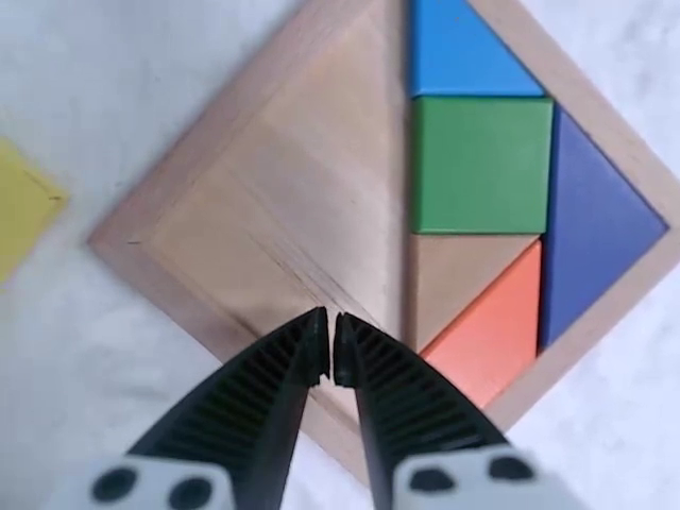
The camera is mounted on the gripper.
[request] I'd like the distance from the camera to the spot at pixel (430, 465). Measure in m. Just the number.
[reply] 0.075
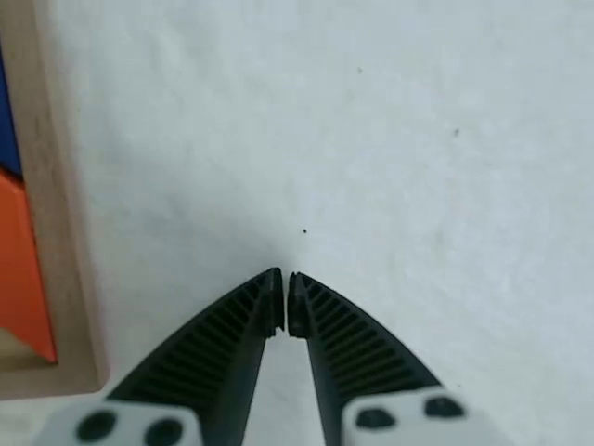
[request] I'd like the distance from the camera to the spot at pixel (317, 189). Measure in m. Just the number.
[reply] 0.119
